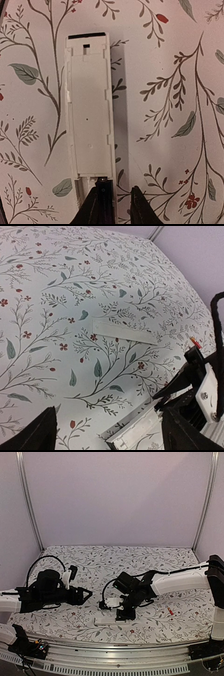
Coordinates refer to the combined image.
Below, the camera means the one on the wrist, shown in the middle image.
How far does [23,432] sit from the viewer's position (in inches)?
2.38

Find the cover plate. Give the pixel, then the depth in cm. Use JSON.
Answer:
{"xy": [122, 331], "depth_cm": 31.4}

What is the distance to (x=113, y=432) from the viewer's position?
21.4 cm

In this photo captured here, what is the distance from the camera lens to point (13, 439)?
0.175 feet

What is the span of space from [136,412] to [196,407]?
140mm

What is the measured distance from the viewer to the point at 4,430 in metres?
0.149

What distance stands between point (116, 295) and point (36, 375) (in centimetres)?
24.8

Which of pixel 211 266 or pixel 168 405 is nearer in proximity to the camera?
pixel 168 405

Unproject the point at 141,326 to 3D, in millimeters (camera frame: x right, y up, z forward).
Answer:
(67, 25, 349)

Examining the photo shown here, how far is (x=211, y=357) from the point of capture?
7.56 inches

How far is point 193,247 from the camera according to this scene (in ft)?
1.999

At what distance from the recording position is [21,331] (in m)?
0.224

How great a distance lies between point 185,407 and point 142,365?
172mm

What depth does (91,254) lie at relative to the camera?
40.5 centimetres

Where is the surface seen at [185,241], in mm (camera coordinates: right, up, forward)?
(364, 474, 627)

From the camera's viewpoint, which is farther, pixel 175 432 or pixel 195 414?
pixel 195 414

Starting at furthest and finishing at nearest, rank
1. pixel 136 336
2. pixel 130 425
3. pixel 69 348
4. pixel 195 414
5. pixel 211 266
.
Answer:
pixel 211 266 > pixel 136 336 > pixel 69 348 > pixel 130 425 > pixel 195 414

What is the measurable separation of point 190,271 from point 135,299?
0.489 meters
